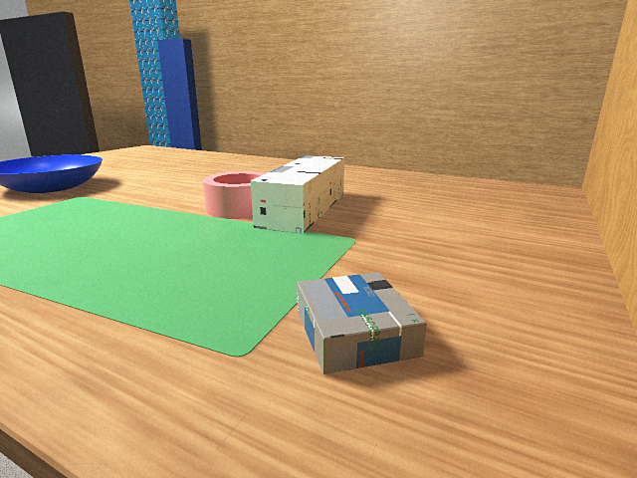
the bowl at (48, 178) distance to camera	0.671 m
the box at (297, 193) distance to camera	0.500 m
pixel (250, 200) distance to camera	0.573 m
